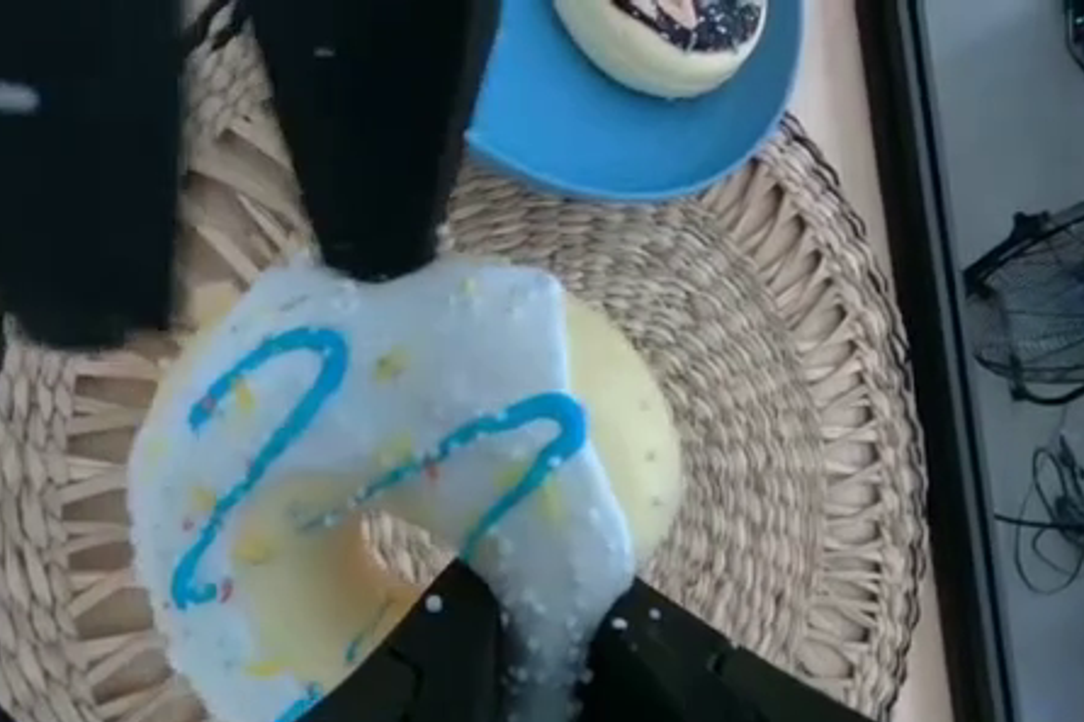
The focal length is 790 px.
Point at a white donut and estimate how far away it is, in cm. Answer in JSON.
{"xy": [669, 47], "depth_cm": 25.5}
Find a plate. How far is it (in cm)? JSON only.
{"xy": [599, 142], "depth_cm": 25.9}
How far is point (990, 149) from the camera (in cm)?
184.9
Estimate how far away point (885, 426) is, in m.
0.34
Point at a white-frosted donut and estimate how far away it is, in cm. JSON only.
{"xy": [441, 399], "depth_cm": 7.9}
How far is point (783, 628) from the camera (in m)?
0.31
